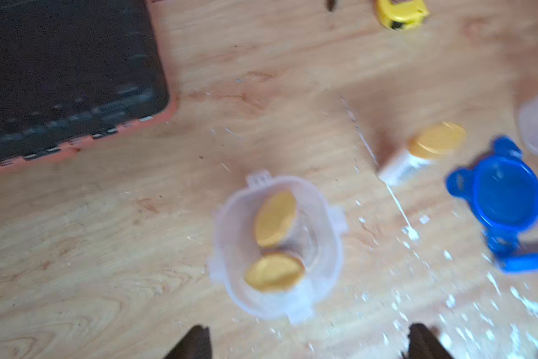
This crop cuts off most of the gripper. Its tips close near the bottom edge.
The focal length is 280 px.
Question: Test item: indicate whether the black tool case at (30, 65) is located left or right of the gripper.
Answer: left

Question: Estimate how much forward motion is left before the fingertips come level with the black tool case at (30, 65). Use mm.
Answer: roughly 238 mm

Question: To point my fingers straight at the black tool case at (30, 65), up or down in my image?
Answer: up

